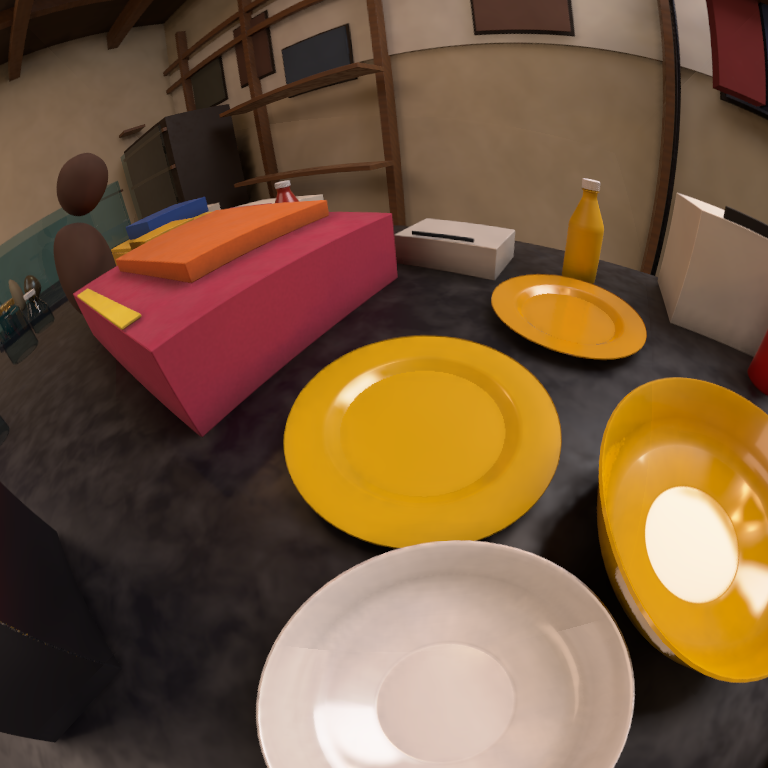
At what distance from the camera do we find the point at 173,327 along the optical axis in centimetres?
28.7

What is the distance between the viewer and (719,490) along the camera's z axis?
199 mm

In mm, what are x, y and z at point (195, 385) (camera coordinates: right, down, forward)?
(-193, 2, 314)

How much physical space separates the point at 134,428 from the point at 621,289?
2.675 feet

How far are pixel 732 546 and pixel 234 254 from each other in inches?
25.73

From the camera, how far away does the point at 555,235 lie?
1670 millimetres

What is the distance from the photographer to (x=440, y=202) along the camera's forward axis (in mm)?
1941

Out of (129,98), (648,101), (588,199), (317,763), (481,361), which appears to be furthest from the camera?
(129,98)

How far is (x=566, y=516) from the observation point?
0.768 feet

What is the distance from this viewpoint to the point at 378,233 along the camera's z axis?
0.499m

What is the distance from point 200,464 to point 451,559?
0.263 m

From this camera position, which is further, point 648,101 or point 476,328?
point 648,101

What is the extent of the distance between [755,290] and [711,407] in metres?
0.320

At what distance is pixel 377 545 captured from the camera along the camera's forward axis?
0.239m

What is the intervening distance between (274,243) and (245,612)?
0.453m

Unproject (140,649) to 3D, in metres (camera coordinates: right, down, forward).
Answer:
(-0.195, 0.212, 0.164)

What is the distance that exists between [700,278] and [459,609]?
1.847 ft

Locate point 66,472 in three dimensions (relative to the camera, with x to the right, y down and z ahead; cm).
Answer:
(-42.3, 11.8, 30.5)

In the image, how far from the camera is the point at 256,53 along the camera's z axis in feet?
5.412

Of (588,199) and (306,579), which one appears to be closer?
(306,579)

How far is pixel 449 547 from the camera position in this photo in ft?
0.593

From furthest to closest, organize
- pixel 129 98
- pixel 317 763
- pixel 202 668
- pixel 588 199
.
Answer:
pixel 129 98 > pixel 588 199 > pixel 202 668 > pixel 317 763

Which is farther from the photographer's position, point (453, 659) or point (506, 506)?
point (506, 506)
